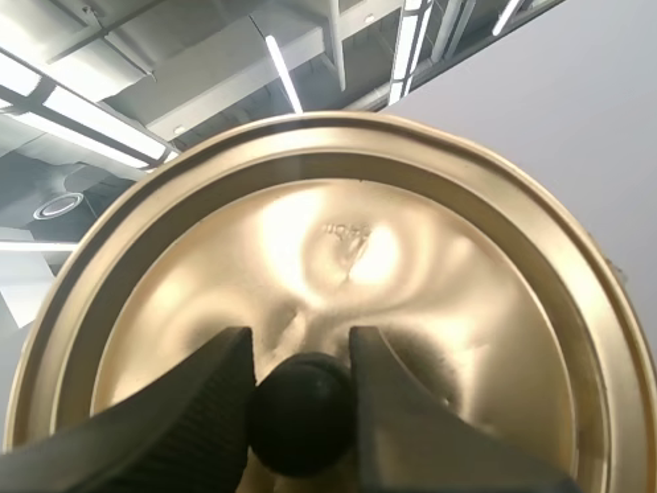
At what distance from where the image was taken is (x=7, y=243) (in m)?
3.057

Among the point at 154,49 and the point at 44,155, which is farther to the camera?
the point at 44,155

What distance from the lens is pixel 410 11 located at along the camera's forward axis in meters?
2.459

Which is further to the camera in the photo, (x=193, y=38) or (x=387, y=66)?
(x=387, y=66)

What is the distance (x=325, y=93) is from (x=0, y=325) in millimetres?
2593

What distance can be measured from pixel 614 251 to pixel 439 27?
11.620ft

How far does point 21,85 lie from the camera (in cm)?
120.8

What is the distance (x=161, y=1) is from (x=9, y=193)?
168.6cm

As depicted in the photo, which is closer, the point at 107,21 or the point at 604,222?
the point at 604,222

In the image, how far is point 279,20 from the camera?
2.707m

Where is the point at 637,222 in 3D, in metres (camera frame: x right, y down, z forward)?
(0.308, -0.023, 0.491)

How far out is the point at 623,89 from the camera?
19.91 inches

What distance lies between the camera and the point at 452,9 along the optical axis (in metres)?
3.440

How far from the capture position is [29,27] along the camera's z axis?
1887mm

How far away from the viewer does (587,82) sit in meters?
0.511

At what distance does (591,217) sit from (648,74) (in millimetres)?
168

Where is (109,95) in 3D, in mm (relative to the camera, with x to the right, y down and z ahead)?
(-1037, -716, 2445)
